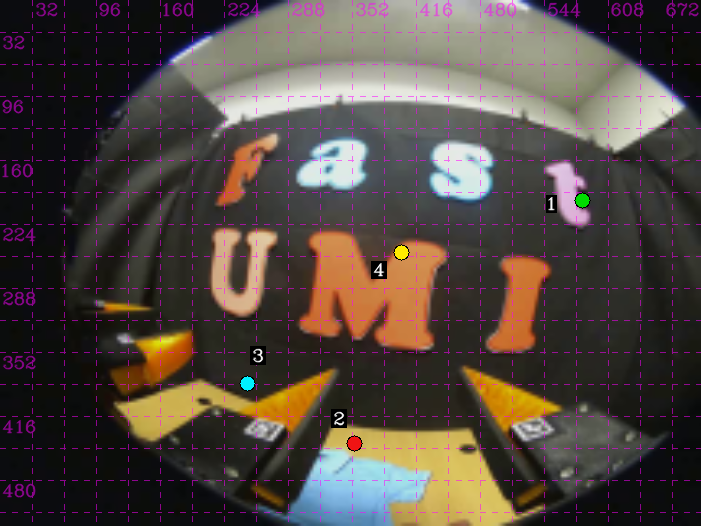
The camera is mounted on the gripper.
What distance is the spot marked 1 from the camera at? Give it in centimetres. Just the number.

45.6

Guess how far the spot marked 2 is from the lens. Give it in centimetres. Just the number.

45.2

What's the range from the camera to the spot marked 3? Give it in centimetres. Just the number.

64.1

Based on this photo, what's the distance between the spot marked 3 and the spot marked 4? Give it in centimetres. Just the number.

69.1

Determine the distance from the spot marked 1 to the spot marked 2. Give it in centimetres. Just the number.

110.5

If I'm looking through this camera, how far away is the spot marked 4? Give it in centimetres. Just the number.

58.5

